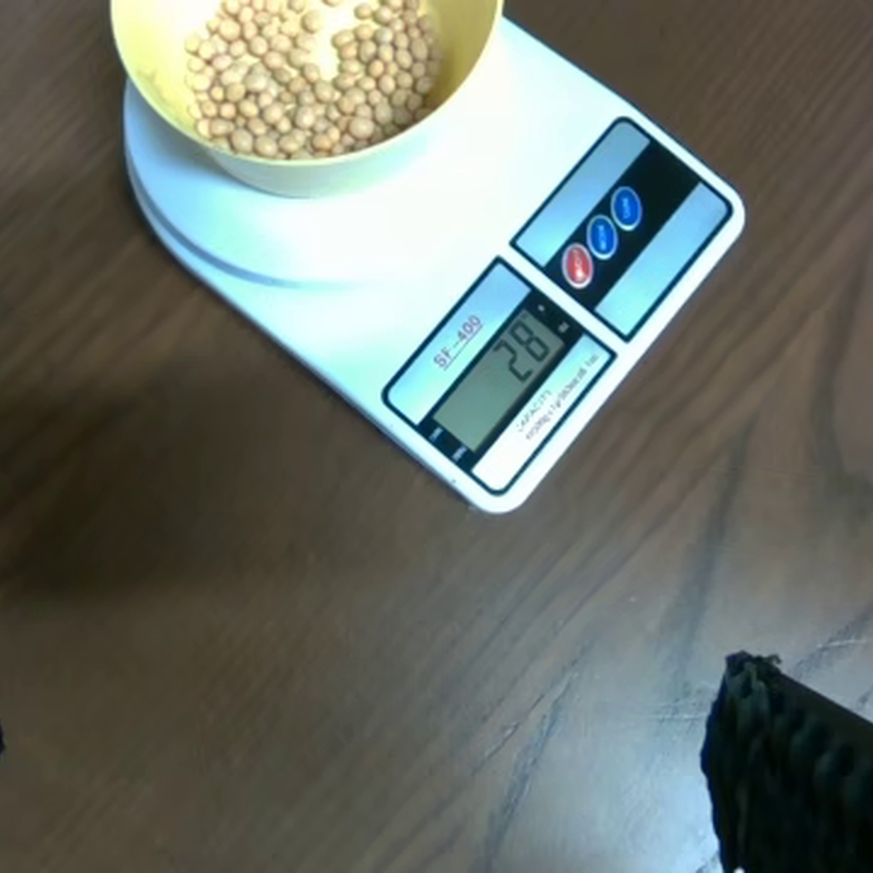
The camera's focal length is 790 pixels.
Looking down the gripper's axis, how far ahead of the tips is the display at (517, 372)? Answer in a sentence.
Projected onto the approach axis, the distance from the fingertips to the display at (517, 372) comes to 18.8 centimeters.
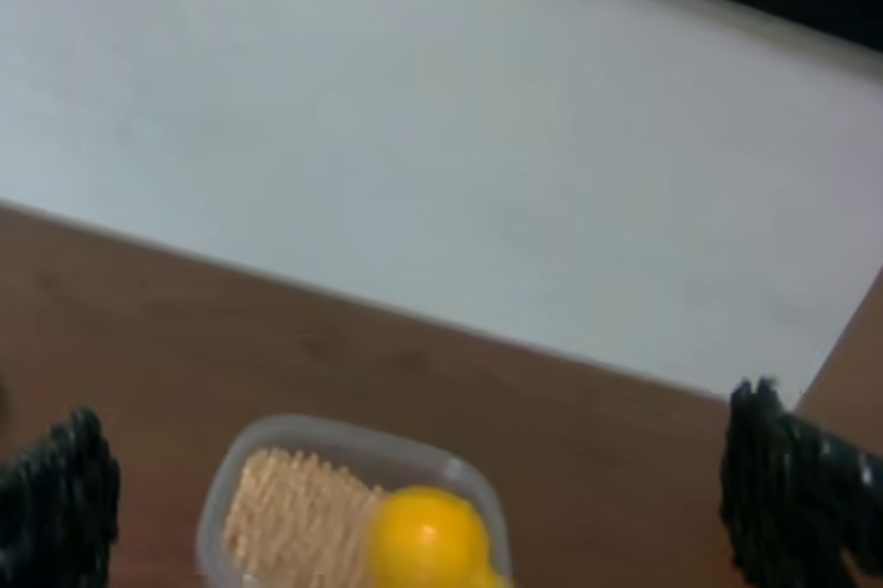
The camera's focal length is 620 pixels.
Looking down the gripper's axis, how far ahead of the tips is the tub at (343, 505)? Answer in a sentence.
Projected onto the approach axis, the distance from the fingertips to the tub at (343, 505) comes to 18.0 centimeters.
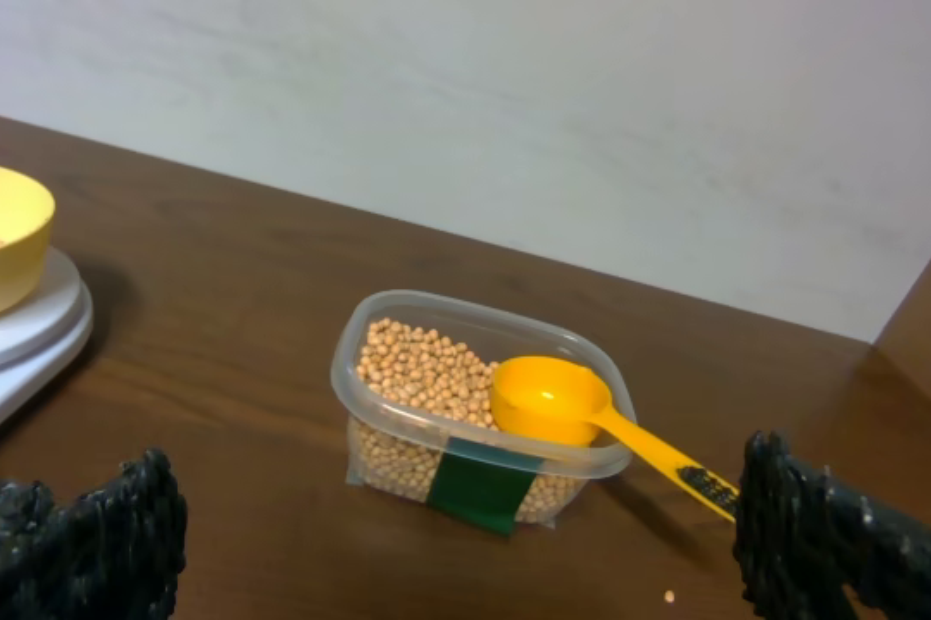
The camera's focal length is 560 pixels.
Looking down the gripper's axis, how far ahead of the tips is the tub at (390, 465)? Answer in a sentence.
Projected onto the approach axis, the distance from the fingertips to the tub at (390, 465) comes to 15.0 centimeters.
